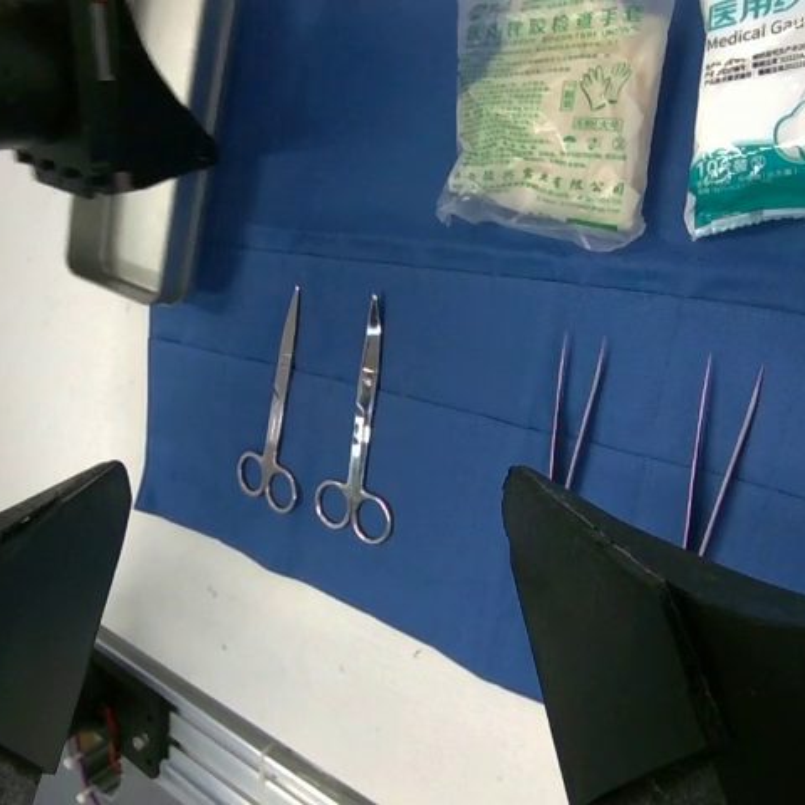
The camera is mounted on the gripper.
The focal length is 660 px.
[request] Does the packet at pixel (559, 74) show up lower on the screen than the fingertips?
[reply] no
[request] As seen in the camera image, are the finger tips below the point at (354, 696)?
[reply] no
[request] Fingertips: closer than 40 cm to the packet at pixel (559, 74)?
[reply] yes
